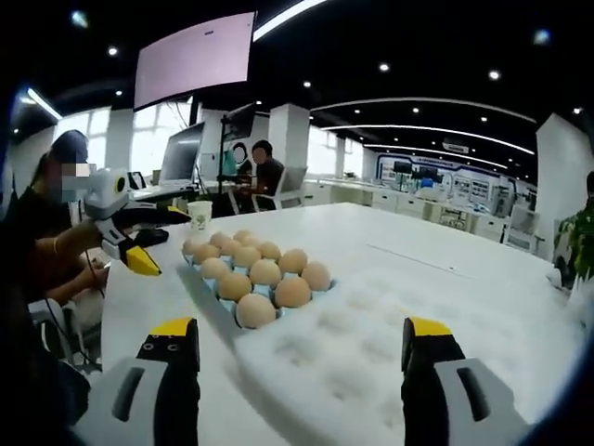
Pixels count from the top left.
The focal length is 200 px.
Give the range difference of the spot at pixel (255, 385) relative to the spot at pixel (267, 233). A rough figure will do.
-40 cm

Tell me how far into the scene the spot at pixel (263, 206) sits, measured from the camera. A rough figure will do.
215 cm

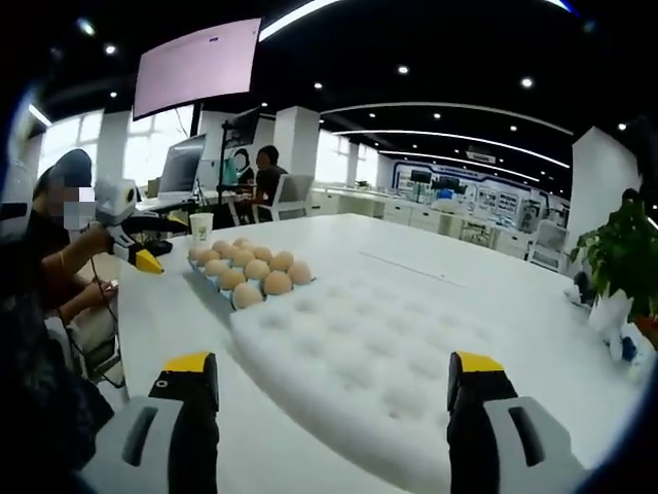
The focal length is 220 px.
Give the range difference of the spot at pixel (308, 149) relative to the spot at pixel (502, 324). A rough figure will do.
409 cm

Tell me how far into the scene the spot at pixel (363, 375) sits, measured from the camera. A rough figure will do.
17 cm

